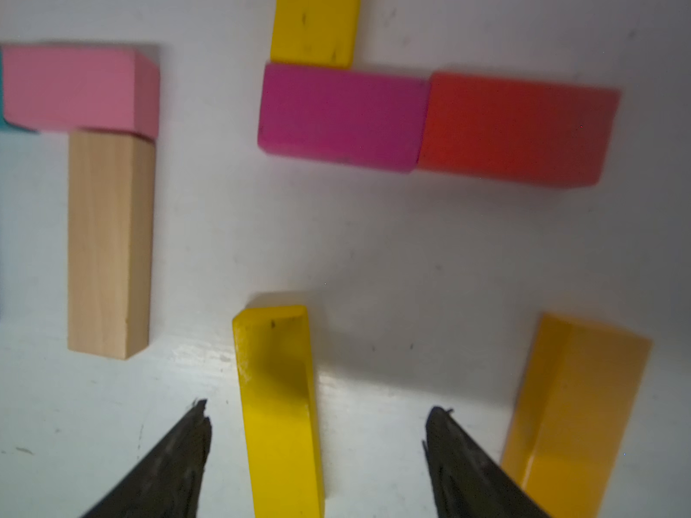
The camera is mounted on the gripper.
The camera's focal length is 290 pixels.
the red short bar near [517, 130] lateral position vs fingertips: 6.6 centimeters right.
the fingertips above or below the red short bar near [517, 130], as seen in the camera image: Below.
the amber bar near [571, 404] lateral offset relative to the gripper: 9.2 centimeters right.
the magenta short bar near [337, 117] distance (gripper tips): 10.0 centimeters.
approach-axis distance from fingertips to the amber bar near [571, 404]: 1.2 centimeters.
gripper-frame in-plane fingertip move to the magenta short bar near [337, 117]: 0.5 centimeters right / 8.3 centimeters up.
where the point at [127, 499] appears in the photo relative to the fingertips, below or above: Below.
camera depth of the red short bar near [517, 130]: 9.9 centimeters.
